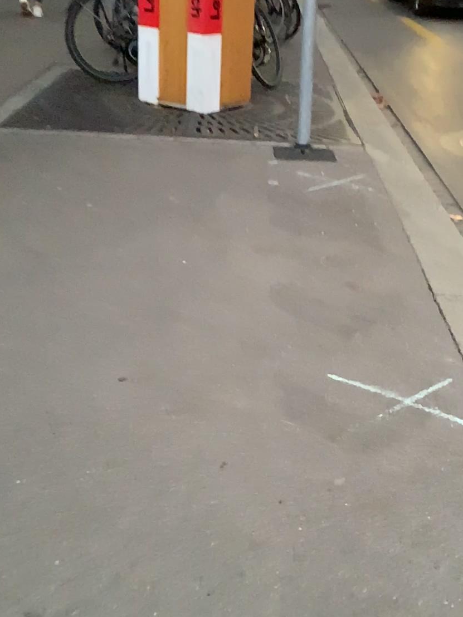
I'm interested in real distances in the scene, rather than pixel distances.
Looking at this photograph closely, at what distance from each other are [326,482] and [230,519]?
10.3 inches

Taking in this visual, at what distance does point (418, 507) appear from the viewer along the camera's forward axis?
196 cm

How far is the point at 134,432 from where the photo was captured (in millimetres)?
2210

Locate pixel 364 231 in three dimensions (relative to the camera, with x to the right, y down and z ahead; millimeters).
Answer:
(555, -321, 3675)

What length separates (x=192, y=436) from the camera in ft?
7.23

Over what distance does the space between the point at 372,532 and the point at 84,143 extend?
3.34m

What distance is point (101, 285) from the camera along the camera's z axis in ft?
9.88

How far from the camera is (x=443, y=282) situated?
3188 mm

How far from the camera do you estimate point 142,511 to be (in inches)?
75.8

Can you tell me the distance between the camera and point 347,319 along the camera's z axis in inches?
112

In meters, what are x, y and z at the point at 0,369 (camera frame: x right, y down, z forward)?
(-0.62, 0.16, 2.47)

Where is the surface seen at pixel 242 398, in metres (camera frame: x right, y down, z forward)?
(0.03, 0.24, 2.37)

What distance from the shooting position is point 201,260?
3260 millimetres

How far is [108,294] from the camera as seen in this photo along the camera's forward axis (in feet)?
9.68
